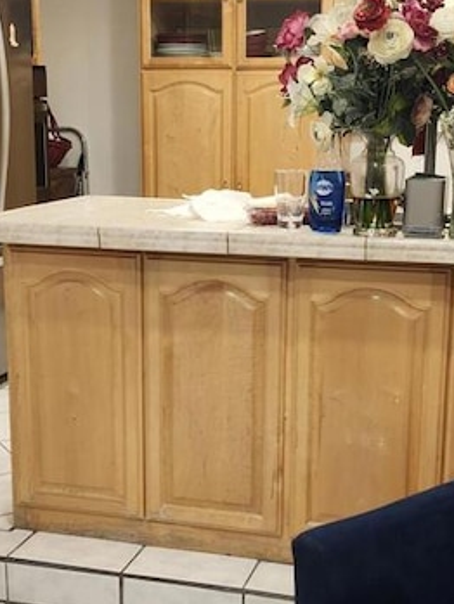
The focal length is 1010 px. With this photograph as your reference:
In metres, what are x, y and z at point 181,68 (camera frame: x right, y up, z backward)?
(-0.24, 1.25, -5.43)

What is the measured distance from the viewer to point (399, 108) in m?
2.48

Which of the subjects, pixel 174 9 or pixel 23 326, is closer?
pixel 23 326

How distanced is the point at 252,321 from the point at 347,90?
2.08 ft

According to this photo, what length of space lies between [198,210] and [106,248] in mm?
322

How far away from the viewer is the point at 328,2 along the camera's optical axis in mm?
5169

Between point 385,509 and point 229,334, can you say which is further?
point 229,334

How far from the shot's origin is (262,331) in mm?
2647

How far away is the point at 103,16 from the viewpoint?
5990mm

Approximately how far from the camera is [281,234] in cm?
256

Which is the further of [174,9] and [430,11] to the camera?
[174,9]

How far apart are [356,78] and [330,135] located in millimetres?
166

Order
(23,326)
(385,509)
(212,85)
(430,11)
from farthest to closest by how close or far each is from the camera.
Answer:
(212,85) → (23,326) → (430,11) → (385,509)

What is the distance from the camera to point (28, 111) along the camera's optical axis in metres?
4.49

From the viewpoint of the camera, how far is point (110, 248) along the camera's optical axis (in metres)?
2.70

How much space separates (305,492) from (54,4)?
425 centimetres

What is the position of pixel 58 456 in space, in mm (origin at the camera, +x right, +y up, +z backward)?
(-486, -445, -2892)

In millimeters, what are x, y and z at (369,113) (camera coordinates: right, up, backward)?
(355, 468, -2522)

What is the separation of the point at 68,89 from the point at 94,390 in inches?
145

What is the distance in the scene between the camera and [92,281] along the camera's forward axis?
2764mm

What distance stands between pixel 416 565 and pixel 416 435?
2.38 feet

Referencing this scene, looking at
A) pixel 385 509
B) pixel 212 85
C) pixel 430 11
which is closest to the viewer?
pixel 385 509

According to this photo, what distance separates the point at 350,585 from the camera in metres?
1.77
